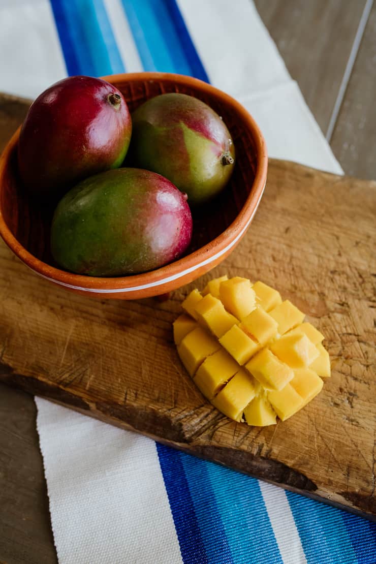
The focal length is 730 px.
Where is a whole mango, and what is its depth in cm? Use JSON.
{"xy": [120, 224], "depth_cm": 49.0}
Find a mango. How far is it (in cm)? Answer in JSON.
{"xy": [250, 350], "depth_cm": 53.0}
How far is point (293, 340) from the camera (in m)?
0.538
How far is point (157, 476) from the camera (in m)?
0.565
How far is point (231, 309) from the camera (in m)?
0.558
